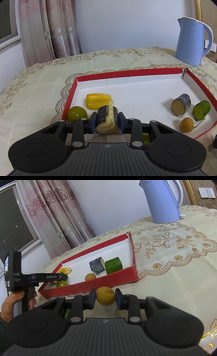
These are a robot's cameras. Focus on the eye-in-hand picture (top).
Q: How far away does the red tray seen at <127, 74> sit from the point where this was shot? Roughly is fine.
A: 24 centimeters
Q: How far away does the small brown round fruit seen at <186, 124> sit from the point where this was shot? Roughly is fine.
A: 12 centimeters
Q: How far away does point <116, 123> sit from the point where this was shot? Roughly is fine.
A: 12 centimeters
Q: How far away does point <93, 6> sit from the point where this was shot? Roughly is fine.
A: 81 centimeters
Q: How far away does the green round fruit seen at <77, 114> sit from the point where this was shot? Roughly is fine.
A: 15 centimeters
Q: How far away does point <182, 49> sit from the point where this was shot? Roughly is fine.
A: 36 centimeters
